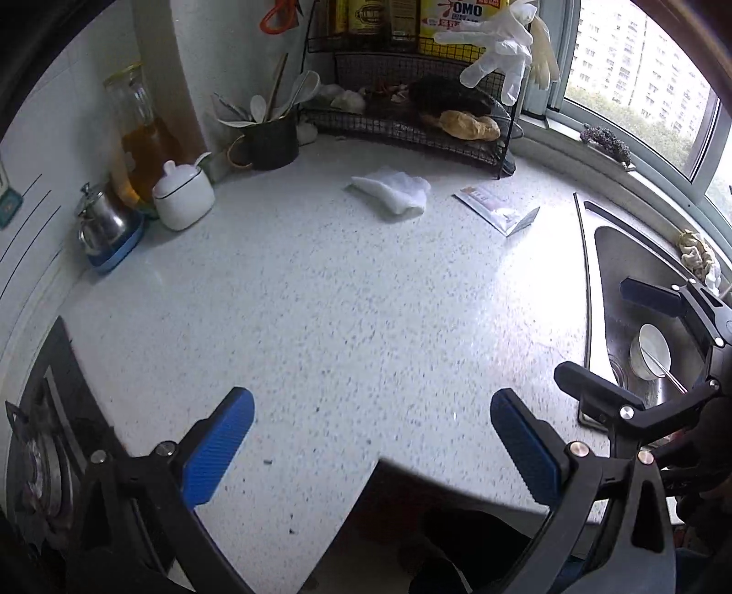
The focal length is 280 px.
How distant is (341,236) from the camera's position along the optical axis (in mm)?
310

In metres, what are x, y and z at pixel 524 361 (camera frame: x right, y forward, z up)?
(0.139, 0.221, -0.049)

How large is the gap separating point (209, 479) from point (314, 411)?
0.141 m

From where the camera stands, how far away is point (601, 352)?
22.1 cm

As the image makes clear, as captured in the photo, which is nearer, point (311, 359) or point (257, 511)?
point (257, 511)

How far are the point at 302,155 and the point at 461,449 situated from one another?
1.604 ft

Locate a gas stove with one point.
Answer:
(41, 457)

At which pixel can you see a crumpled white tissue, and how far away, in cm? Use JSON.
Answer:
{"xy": [392, 192], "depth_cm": 31.9}

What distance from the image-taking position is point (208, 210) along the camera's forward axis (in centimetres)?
34.8

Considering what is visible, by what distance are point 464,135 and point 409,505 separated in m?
0.441

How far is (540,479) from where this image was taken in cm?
6.2

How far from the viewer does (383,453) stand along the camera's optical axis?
185 millimetres

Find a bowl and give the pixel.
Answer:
(649, 351)

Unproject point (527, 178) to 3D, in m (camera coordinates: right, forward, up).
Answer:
(0.276, 0.398, 0.225)

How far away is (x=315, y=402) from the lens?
20.7cm

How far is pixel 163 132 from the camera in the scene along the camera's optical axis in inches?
11.61

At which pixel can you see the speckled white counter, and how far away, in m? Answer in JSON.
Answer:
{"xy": [342, 310], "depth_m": 0.254}

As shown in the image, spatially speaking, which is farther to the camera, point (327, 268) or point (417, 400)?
point (327, 268)

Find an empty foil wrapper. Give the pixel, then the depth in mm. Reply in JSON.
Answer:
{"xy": [498, 208], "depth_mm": 337}

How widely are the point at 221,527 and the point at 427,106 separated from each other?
585 millimetres

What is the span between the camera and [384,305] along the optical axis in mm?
256

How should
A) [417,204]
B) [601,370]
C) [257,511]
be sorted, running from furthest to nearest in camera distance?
1. [417,204]
2. [601,370]
3. [257,511]
